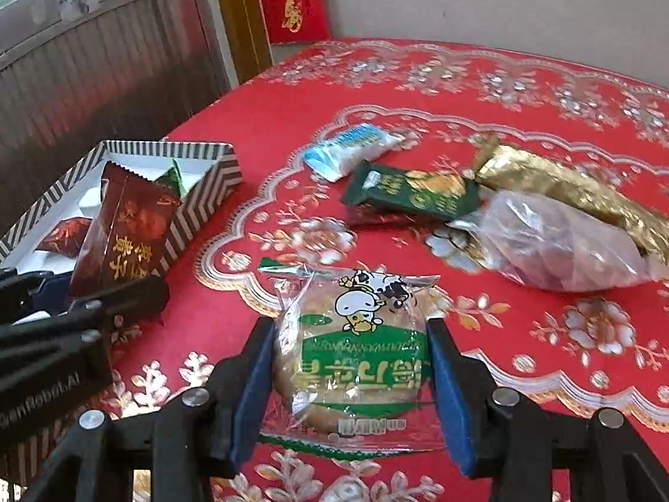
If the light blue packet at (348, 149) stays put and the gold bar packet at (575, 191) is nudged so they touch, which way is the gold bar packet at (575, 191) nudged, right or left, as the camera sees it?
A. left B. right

A

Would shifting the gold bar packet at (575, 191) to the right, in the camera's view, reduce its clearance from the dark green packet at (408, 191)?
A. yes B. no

B

